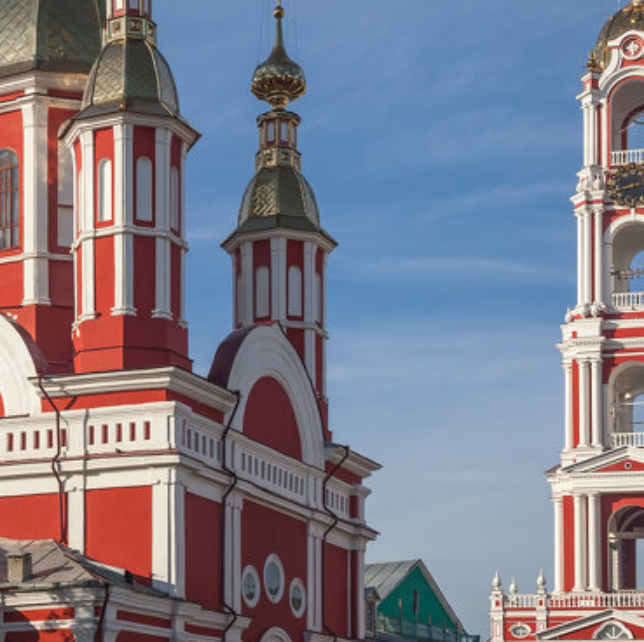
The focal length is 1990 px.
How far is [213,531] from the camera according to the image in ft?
131

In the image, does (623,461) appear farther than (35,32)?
Yes

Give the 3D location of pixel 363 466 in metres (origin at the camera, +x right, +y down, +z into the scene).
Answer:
(1.02, 3.58, 49.32)

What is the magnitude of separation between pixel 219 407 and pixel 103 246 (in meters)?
4.13

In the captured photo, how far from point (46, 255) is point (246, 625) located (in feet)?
28.9

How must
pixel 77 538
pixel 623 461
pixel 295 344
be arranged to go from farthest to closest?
pixel 623 461 > pixel 295 344 > pixel 77 538

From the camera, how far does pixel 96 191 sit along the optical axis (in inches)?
1537

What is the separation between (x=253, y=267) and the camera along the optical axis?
49.3 meters

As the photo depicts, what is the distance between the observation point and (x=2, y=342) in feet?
128

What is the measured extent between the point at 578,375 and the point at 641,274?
17.4 ft

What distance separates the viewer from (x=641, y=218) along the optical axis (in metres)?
76.4

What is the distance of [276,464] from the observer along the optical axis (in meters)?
44.0

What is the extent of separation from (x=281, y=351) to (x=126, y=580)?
30.9 feet

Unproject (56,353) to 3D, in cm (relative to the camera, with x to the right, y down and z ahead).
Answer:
(-557, 68, 4162)

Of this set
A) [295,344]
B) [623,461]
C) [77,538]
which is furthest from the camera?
[623,461]

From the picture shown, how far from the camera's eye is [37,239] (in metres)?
42.0

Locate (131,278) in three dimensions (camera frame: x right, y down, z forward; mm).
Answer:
(-3688, -825, 38404)

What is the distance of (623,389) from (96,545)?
4311 centimetres

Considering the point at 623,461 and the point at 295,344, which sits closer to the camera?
the point at 295,344

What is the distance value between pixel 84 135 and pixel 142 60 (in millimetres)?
1944

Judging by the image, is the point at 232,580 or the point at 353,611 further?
the point at 353,611

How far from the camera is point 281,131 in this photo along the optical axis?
2014 inches

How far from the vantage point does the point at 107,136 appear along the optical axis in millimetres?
39089
